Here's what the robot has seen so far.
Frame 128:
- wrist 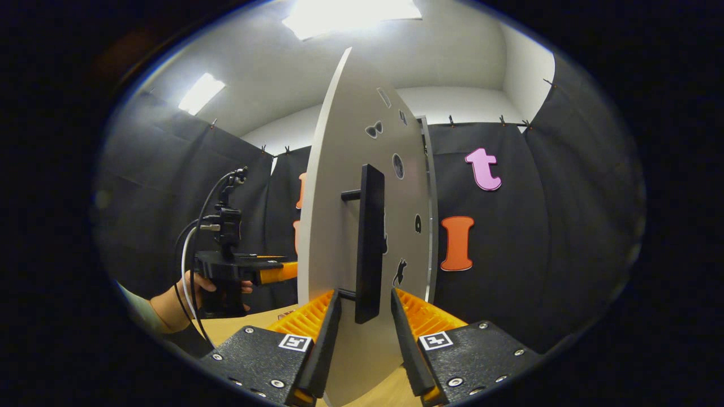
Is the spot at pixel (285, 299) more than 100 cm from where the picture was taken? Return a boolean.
False
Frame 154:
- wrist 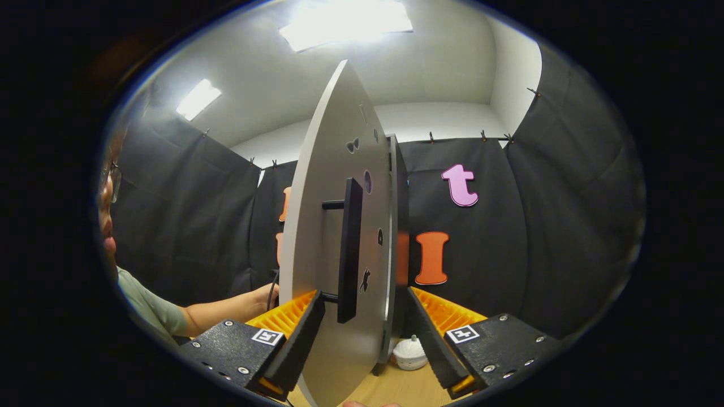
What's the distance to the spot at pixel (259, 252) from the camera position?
74.4 cm.
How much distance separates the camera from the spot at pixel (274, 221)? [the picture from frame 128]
73.2 cm.
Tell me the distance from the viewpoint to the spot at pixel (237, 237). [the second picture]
73.5 cm.
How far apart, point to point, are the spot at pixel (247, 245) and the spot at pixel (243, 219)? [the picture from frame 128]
14.0 cm.
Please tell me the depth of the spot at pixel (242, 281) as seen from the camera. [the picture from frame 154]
67.6 cm.
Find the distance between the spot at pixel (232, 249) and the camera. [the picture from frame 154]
69.4 cm.
